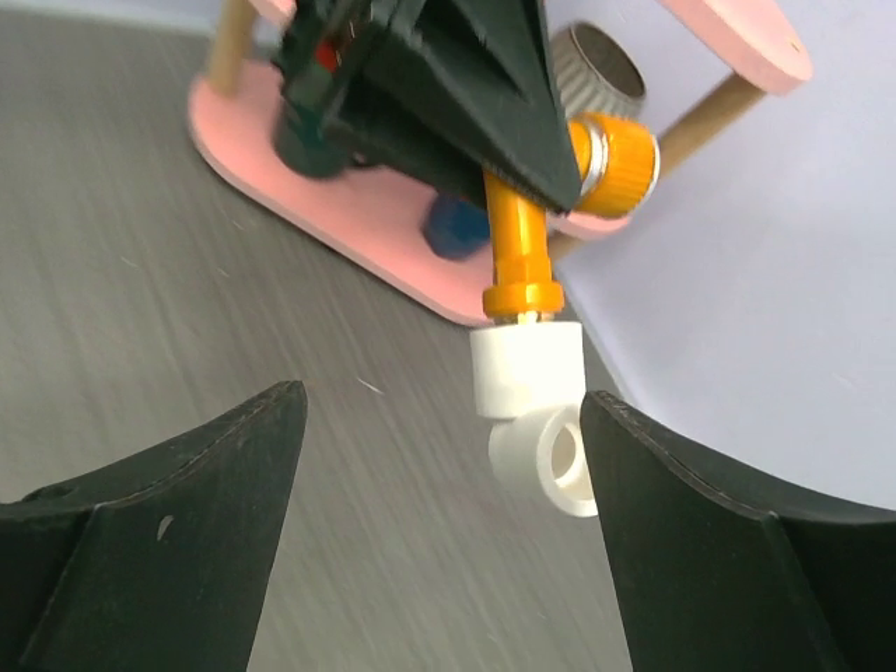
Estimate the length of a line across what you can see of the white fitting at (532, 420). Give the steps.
Physical size ~ 5.3 cm
Edge pixels: (525, 323), (539, 498)
Size in pixels = sqrt((539 - 525)**2 + (498 - 323)**2) = 176 px
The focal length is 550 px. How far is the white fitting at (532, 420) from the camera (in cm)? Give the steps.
Distance from the camera = focal length * physical size / size in pixels = 550 * 5.3 / 176 = 16.6 cm
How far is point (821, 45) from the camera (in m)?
0.501
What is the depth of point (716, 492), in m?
0.078
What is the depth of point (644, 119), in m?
0.633
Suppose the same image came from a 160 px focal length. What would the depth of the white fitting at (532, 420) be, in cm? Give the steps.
Distance from the camera = focal length * physical size / size in pixels = 160 * 5.3 / 176 = 4.8 cm
